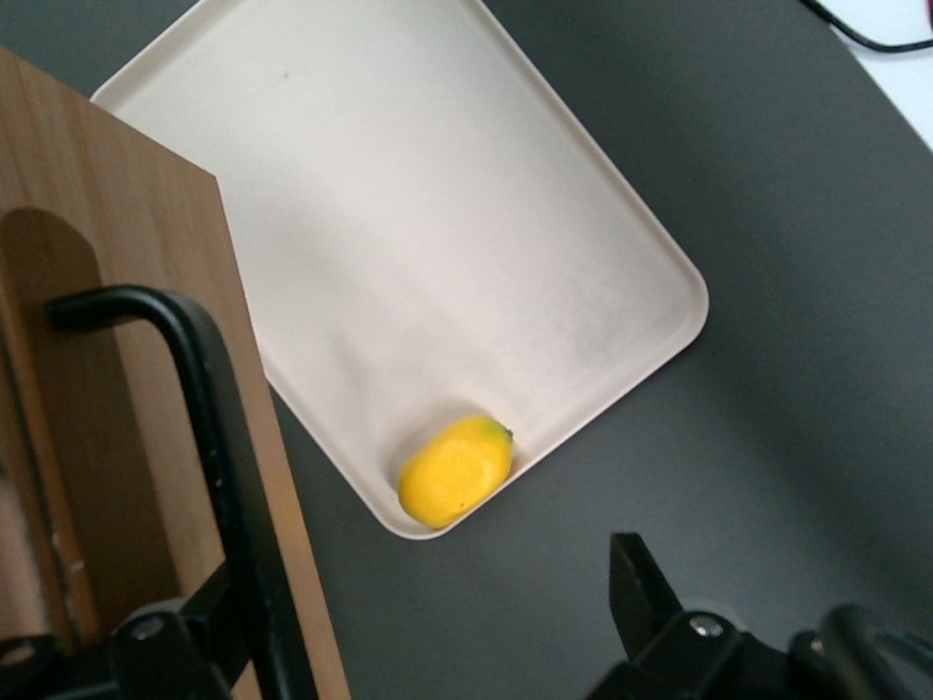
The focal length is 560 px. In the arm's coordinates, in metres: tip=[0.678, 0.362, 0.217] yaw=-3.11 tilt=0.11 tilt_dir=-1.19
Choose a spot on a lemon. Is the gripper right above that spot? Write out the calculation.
Lemon: pixel (458, 471)
Where the gripper would land: (472, 428)
Offset right in the image ≈ -0.009 m
Offset up in the image ≈ -0.025 m
Image right, in the arm's axes = (cos(yaw), sin(yaw)) = (cos(-3.11), sin(-3.11)) = (-1.000, -0.032)
Image up, in the arm's axes = (-sin(yaw), cos(yaw)) = (0.032, -1.000)
Move = offset right × image right + offset up × image up = -0.009 × (-1.000, -0.032) + (-0.025) × (0.032, -1.000) = (0.008, 0.025) m
Goal = tip + move = (0.678, 0.362) + (0.008, 0.025) = (0.686, 0.387) m
Length of the move = √(0.008² + 0.025²) = 0.026 m
Lined up (within 0.02 m)? 0.026 ≥ 0.02, so no
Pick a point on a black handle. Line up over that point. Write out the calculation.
Black handle: pixel (219, 438)
Where the gripper would land: (472, 428)
Offset right in the image ≈ -0.038 m
Offset up in the image ≈ 0.038 m
Image right, in the arm's axes = (cos(yaw), sin(yaw)) = (cos(-3.11), sin(-3.11)) = (-1.000, -0.032)
Image up, in the arm's axes = (-sin(yaw), cos(yaw)) = (0.032, -1.000)
Move = offset right × image right + offset up × image up = -0.038 × (-1.000, -0.032) + 0.038 × (0.032, -1.000) = (0.039, -0.037) m
Goal = tip + move = (0.678, 0.362) + (0.039, -0.037) = (0.717, 0.325) m
Length of the move = √(0.039² + (-0.037)²) = 0.054 m
Lined up before moving (within 0.02 m)? 0.054 ≥ 0.02, so no
